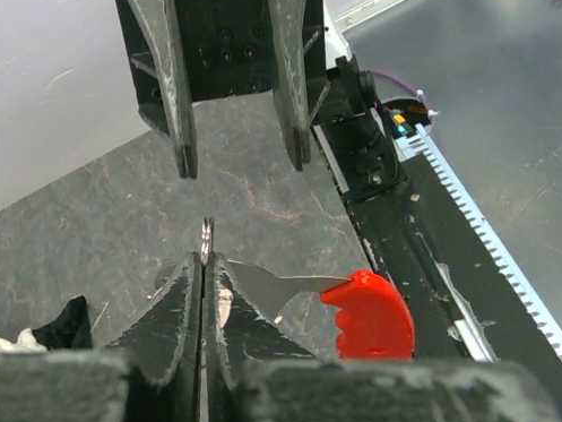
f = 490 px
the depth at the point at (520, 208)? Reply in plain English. In this image, the depth of the point at (520, 208) is roughly 0.560 m.
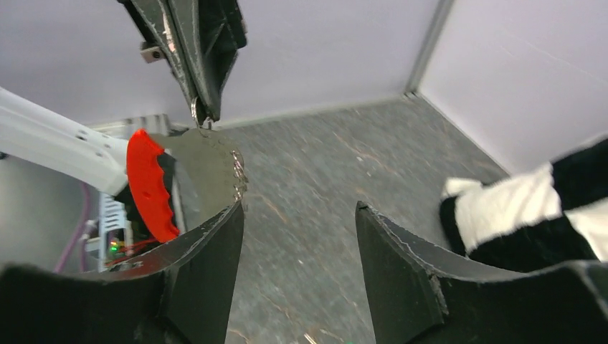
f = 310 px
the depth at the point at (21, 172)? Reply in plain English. In this image, the depth of the point at (21, 172) is roughly 0.566 m.
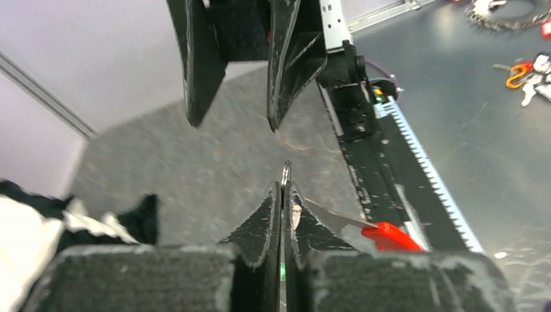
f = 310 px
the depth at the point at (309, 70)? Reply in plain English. In this image, the depth of the point at (309, 70) is roughly 0.231 m.
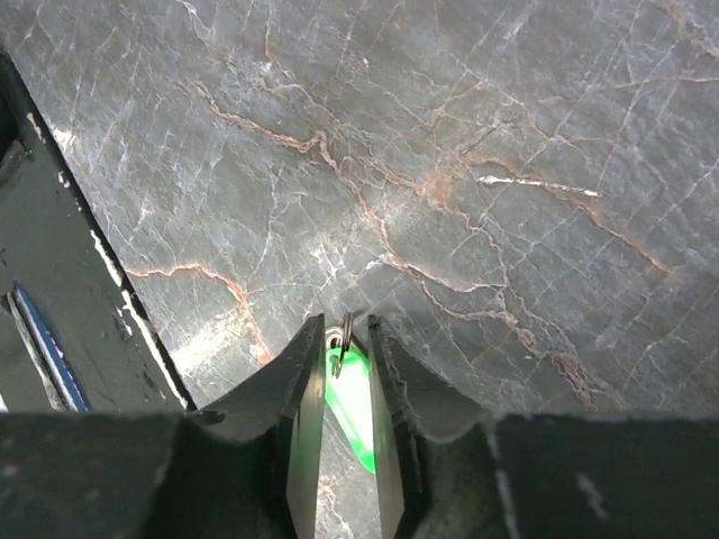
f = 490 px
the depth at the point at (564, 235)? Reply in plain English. In this image, the depth of the point at (564, 235) is roughly 0.139 m.
